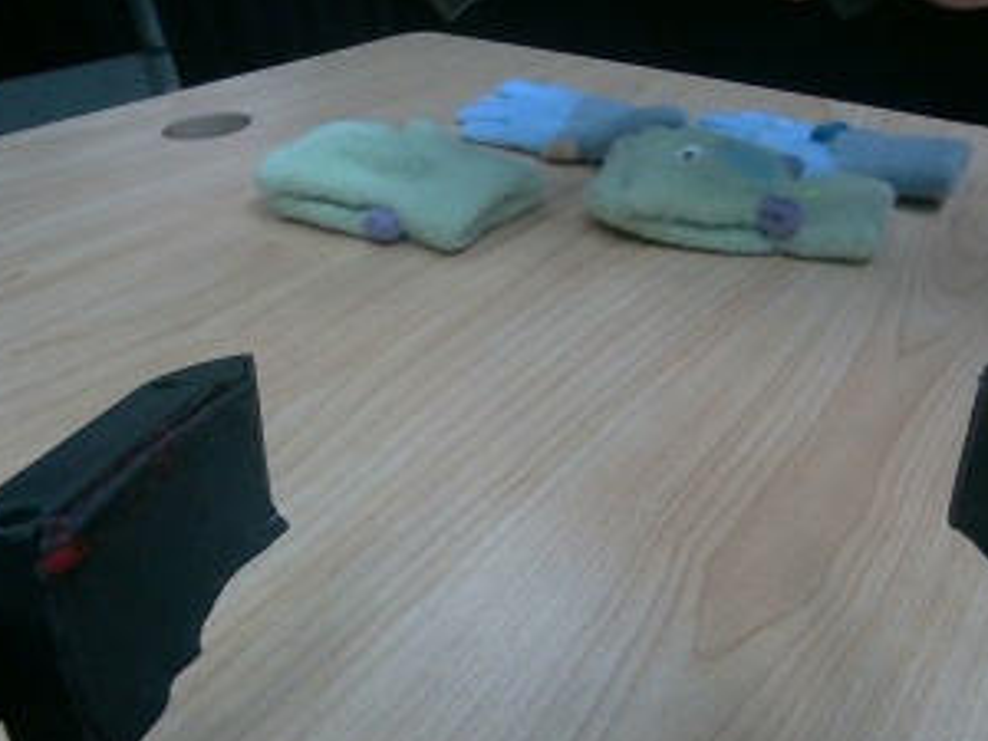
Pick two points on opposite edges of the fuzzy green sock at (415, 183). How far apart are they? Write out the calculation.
Real span: about 11.6 cm
Opposite edges: (263, 159), (537, 203)
Span in pixels = sqrt((537 - 263)^2 + (203 - 159)^2) = 278 px
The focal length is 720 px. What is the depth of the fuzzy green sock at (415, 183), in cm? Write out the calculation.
Depth = focal length * real span / span in pixels = 720 * 11.6 / 278 = 30.0 cm
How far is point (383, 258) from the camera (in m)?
0.277
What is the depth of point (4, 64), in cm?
134.6
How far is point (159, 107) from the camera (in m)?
0.449
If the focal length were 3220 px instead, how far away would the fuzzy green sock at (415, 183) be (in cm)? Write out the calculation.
Depth = focal length * real span / span in pixels = 3220 * 11.6 / 278 = 134.4 cm
